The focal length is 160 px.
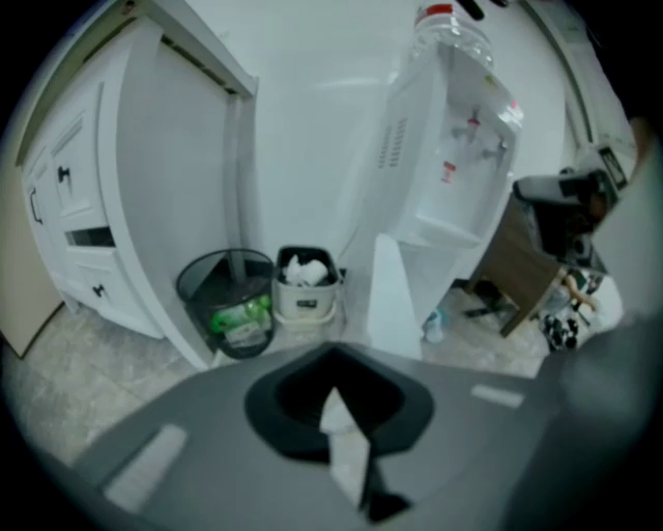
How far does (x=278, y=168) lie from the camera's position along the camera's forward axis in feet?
1.535

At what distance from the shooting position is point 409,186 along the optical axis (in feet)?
0.815

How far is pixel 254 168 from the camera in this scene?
454 millimetres

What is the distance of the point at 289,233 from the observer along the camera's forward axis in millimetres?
600

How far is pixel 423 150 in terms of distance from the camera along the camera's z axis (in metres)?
0.214

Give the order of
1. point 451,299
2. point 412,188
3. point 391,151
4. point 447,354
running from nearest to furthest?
point 412,188
point 391,151
point 447,354
point 451,299

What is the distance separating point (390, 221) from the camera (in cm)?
31.5

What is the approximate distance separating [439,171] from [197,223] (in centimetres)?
58.2

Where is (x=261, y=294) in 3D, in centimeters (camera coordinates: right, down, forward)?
(-17.3, 6.9, 36.1)

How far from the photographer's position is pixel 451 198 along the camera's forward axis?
0.284 meters

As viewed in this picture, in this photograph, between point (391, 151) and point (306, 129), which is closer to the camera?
point (391, 151)

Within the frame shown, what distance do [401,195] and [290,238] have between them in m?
0.451

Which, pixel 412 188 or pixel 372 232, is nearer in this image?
pixel 412 188

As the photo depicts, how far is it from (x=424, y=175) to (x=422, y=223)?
91 millimetres

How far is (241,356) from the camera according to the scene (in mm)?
382

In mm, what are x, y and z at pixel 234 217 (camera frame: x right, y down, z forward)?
(-354, -177, 501)

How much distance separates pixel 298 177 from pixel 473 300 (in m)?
1.284
